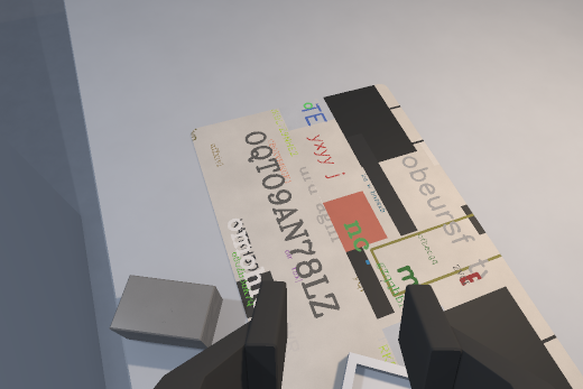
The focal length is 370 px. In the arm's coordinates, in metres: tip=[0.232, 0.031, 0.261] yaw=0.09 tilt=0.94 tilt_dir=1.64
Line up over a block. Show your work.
Block: at (167, 312)
Going straight down, the gripper lands at: (317, 383)
Error right in the picture ≈ -0.119 m
Error up in the picture ≈ 0.044 m
Picture right, in the arm's axes = (cos(yaw), sin(yaw)) = (cos(0.09), sin(0.09)) = (0.996, 0.090)
Picture up, in the arm's axes = (-sin(yaw), cos(yaw)) = (-0.090, 0.996)
Move = error right * picture right + error up * picture up = -0.119 * (0.996, 0.090) + 0.044 * (-0.090, 0.996) = (-0.122, 0.033) m
New position = tip + move = (0.232, 0.031) + (-0.122, 0.033) = (0.110, 0.064) m
Distance to move = sqrt((-0.122)^2 + 0.033^2) = 0.126 m
Lined up before moving (within 0.02 m)? 0.126 >= 0.02, so no
